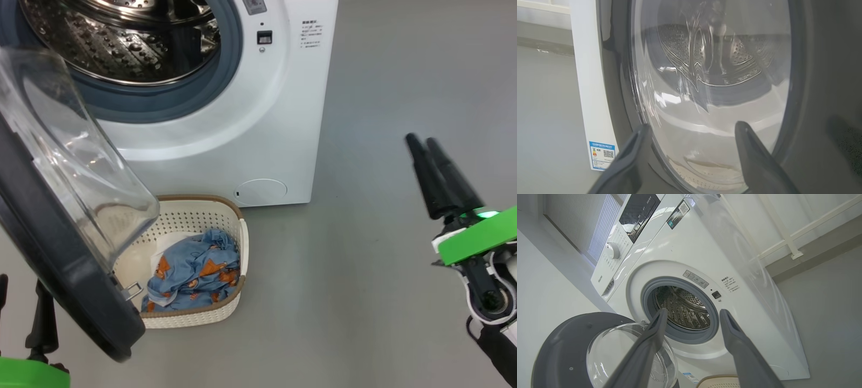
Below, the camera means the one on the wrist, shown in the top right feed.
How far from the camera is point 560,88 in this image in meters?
0.926

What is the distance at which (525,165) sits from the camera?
60.0 cm

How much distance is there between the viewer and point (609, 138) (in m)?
0.533

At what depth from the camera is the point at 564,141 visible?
2.272 ft

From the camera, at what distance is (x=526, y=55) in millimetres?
1107

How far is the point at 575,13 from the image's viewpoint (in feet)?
1.257

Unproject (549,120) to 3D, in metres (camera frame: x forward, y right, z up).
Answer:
(0.757, -0.487, -0.083)

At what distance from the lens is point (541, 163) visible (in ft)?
2.010

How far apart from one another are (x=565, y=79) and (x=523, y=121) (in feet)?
0.984

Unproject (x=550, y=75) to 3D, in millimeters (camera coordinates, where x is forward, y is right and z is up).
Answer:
(997, -643, 99)

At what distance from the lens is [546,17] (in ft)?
4.041

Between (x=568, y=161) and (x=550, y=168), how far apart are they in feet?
0.153

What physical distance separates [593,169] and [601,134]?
136 millimetres

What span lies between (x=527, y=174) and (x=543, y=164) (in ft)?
0.137

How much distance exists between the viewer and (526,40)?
1129 millimetres

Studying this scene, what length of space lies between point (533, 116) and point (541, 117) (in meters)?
0.030

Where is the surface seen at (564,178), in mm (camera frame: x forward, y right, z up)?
(585, -336, -222)

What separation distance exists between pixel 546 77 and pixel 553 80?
43mm
